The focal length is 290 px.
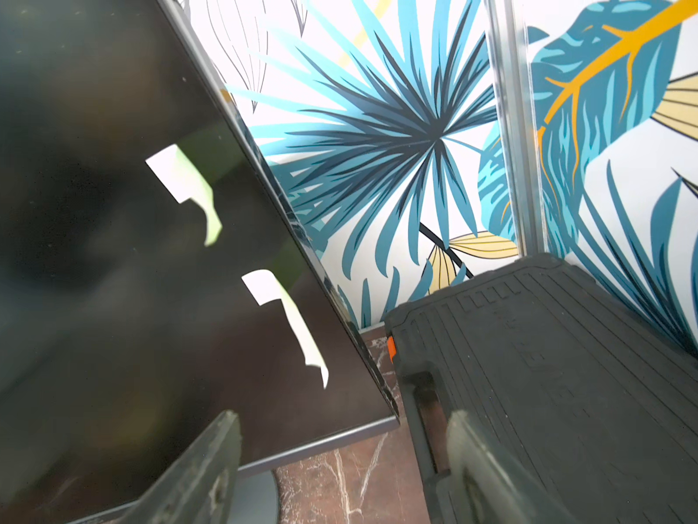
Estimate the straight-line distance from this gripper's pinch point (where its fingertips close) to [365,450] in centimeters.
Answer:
36.7

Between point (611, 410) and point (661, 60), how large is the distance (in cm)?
27.0

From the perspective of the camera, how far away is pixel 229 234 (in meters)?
0.14

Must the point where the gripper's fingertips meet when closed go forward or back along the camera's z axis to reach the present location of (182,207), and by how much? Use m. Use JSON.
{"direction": "forward", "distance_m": 0.032}

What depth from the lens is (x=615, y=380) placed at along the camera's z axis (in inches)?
11.28

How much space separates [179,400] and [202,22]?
16.90 inches

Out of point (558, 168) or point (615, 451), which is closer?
point (615, 451)

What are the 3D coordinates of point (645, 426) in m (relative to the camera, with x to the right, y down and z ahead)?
(0.249, 0.128, 0.254)

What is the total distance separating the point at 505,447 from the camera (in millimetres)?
280

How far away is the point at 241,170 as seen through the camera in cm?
12.2

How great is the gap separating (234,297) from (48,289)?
9.1cm

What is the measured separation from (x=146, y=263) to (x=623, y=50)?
1.266 feet

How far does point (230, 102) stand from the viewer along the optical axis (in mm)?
116

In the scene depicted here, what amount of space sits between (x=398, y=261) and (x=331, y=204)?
0.531ft

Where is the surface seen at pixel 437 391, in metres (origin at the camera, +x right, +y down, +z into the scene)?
(0.107, 0.146, 0.361)

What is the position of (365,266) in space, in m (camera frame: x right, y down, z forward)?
(0.030, 0.007, 0.556)

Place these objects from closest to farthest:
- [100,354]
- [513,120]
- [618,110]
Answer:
[100,354] < [618,110] < [513,120]

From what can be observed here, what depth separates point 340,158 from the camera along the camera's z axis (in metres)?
0.46

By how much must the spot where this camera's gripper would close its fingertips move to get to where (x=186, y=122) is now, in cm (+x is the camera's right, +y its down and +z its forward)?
(-6.1, -9.9, 1.5)

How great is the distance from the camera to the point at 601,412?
10.75 inches

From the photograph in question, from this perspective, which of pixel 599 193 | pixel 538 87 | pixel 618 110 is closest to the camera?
pixel 618 110

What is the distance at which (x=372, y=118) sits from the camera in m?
0.44

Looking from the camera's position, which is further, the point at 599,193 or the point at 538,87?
the point at 538,87

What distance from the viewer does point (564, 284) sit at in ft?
1.28

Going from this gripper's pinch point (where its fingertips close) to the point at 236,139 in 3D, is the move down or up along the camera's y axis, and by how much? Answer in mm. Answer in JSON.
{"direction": "up", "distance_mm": 95}

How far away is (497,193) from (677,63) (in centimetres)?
28.2

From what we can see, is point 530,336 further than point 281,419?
Yes
